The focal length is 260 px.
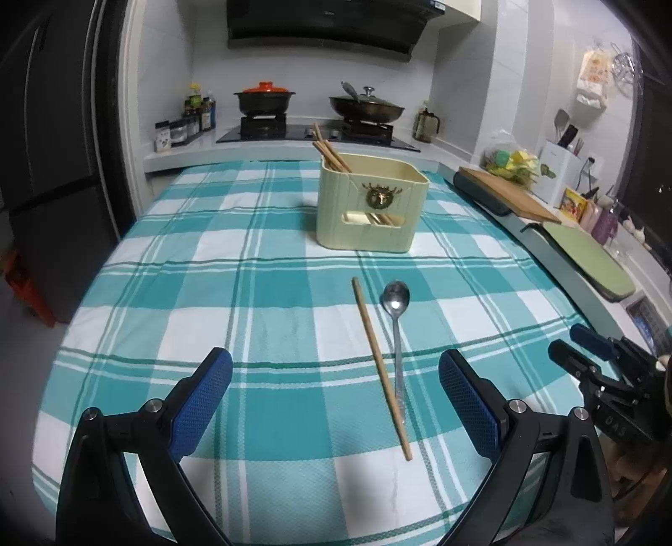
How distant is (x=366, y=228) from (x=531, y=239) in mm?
407

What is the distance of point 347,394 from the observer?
0.224 metres

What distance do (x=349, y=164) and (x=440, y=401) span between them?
39.3cm

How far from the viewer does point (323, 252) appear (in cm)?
39.1

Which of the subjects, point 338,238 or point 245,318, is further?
point 338,238

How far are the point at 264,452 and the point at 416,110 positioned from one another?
5.053 ft

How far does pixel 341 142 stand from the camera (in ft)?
2.685

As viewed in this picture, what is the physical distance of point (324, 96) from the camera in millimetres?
1072

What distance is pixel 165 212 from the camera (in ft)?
1.491

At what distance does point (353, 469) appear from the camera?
167mm

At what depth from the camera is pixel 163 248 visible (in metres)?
0.357

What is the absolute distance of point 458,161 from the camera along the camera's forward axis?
0.887 m

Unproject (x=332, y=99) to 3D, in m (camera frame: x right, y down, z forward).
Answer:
(-0.004, -0.724, 0.870)

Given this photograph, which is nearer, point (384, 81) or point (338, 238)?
point (338, 238)

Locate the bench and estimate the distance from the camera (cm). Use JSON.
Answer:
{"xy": [269, 294], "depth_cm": 31.2}

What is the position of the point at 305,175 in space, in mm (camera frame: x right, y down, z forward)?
(-75, -272, 650)

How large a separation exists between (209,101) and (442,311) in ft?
4.147

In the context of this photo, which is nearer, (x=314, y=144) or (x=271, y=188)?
(x=314, y=144)
